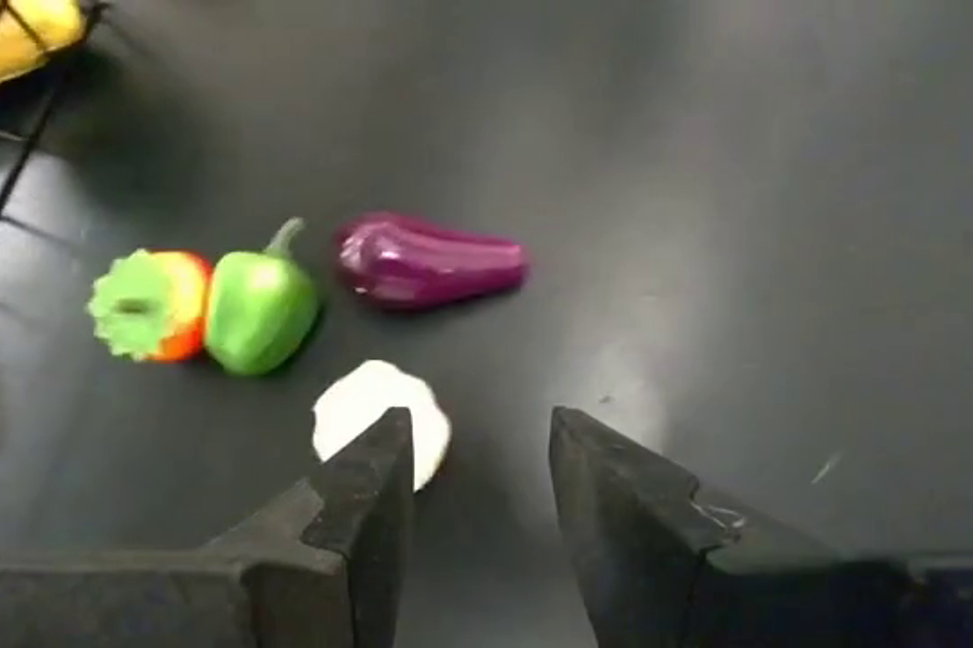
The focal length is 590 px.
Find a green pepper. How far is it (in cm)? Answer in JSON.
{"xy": [263, 294], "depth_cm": 15.9}
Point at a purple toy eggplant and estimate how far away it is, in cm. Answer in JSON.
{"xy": [418, 267], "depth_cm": 16.4}
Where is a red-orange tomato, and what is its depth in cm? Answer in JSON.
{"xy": [191, 272], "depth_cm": 16.6}
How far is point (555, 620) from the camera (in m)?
0.159
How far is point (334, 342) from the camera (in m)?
0.182
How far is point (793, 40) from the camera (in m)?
0.187
